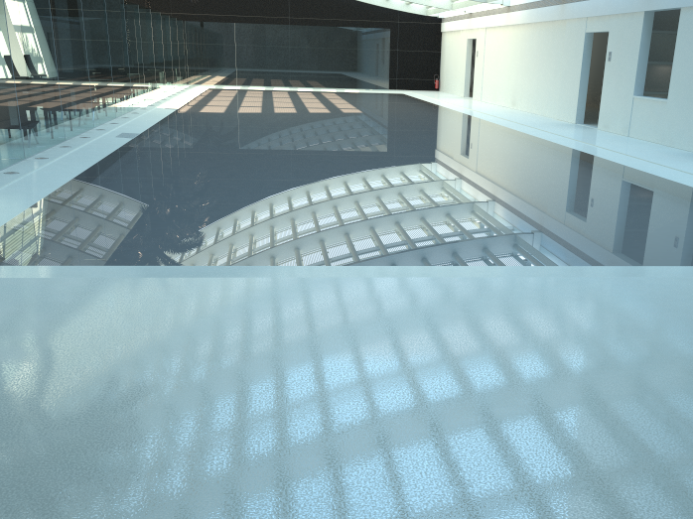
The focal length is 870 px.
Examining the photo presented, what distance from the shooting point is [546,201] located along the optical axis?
437 inches

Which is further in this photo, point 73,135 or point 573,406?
point 73,135

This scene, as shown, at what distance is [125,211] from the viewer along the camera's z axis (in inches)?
383

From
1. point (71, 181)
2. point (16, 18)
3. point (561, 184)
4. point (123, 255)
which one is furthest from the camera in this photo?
point (16, 18)

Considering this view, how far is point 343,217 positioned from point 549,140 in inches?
444

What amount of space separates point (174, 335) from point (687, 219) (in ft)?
22.7

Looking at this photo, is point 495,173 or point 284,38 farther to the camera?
point 284,38

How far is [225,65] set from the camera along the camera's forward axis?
42400 mm

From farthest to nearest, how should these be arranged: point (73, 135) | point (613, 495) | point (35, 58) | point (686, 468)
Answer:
point (73, 135) > point (35, 58) > point (686, 468) > point (613, 495)

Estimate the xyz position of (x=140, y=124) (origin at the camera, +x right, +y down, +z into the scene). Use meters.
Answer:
(-4.61, -2.92, 20.76)

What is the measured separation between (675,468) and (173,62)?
1352 inches

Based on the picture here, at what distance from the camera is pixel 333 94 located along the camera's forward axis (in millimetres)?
38448

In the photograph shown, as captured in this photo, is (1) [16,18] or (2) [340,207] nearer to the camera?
(2) [340,207]

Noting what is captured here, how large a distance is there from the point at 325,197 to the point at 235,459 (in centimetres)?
757

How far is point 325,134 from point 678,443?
16403mm

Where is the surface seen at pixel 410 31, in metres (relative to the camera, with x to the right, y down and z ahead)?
(3.10, -10.57, 44.02)

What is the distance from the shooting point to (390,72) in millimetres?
44340

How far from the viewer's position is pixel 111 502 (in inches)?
127

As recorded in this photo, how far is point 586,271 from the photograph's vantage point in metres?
7.32

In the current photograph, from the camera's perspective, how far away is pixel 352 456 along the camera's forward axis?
3639 mm

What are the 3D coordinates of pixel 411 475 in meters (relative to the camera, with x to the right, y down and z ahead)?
(0.26, 0.88, 3.46)

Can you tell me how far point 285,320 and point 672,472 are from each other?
2.83 m

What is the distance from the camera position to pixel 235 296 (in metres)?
6.22
